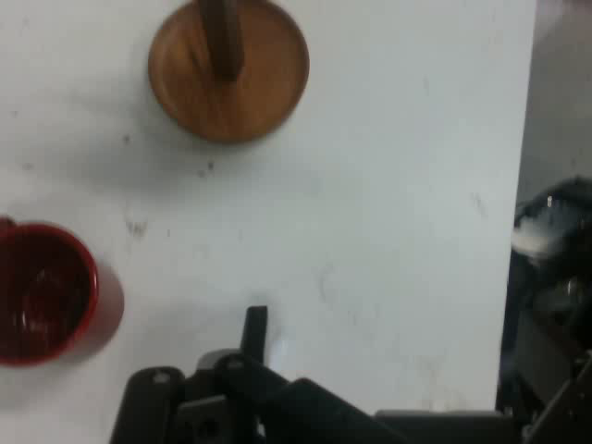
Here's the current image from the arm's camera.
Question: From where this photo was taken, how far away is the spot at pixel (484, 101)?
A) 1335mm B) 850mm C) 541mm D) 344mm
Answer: C) 541mm

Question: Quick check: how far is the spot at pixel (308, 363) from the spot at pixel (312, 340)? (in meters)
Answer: 0.019m

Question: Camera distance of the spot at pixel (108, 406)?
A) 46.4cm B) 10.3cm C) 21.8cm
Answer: A) 46.4cm

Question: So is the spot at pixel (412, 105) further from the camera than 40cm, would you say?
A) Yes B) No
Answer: A) Yes

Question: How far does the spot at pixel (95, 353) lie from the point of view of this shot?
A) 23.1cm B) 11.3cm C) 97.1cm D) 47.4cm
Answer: D) 47.4cm

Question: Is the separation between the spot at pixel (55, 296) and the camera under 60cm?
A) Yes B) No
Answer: A) Yes

